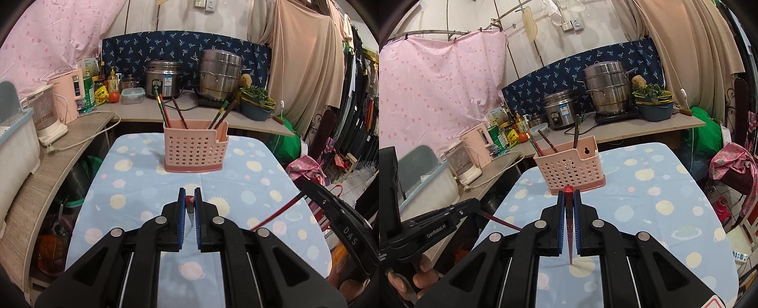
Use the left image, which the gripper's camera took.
### Between the pink basket at pixel [195, 146] and the point at [292, 258], what's closest to the camera?
point at [292, 258]

### Checking: how far is the point at [266, 217] from my camera right now, in inches?
12.7

### how much deeper in the frame is the point at [283, 92] than the table at pixel [146, 180]
(Unit: inches)
23.4

### How much distance separates the camera from the point at [271, 110], in inches?
30.5

### Need depth of the point at [181, 168] from the camera. (Unit: inches)
17.3

